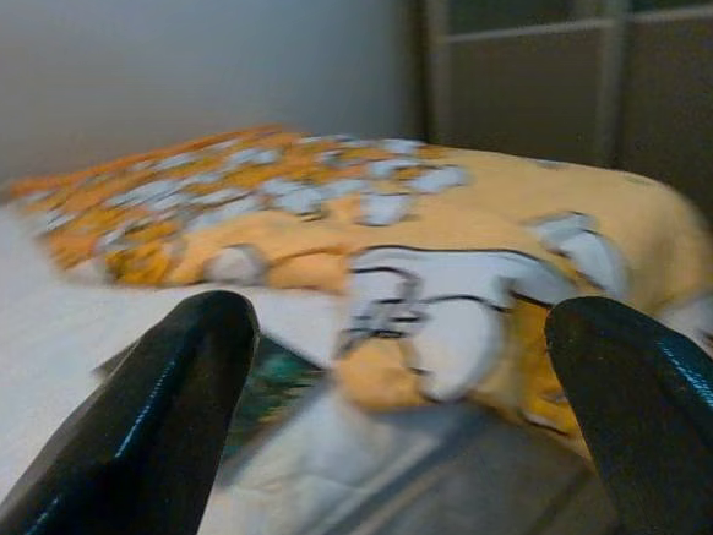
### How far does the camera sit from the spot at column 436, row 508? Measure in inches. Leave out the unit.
18.6

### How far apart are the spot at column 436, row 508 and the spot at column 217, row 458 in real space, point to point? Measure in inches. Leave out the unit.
17.6

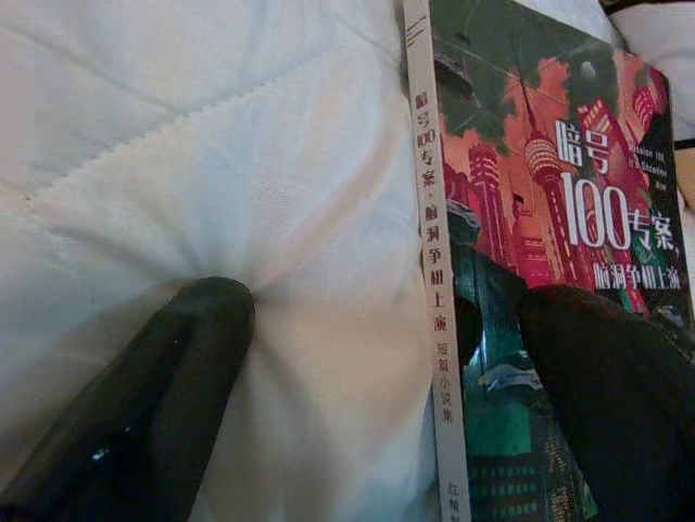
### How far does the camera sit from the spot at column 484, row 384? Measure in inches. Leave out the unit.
4.4

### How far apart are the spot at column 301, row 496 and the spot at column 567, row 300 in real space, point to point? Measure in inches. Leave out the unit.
2.5

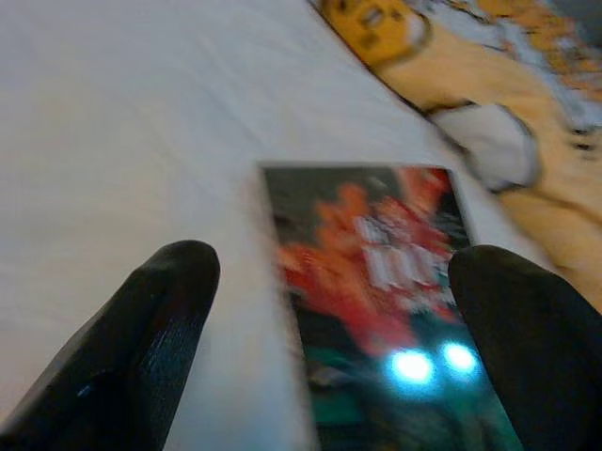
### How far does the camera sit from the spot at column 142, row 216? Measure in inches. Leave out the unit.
7.3

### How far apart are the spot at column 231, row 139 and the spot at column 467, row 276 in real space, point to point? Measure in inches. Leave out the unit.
6.9

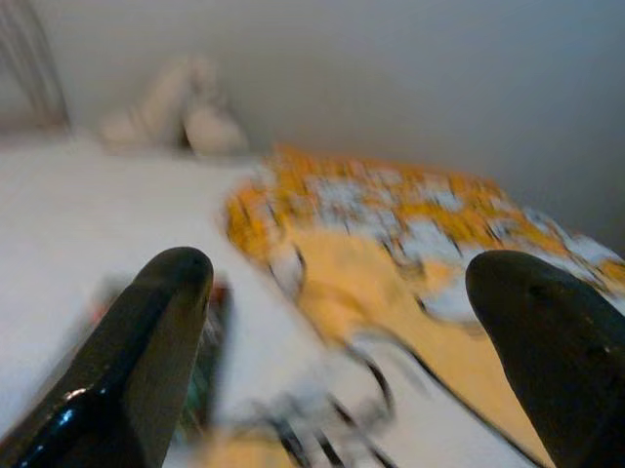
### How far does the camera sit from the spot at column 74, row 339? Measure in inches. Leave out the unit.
14.7

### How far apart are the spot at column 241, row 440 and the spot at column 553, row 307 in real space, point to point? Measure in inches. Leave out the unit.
10.0

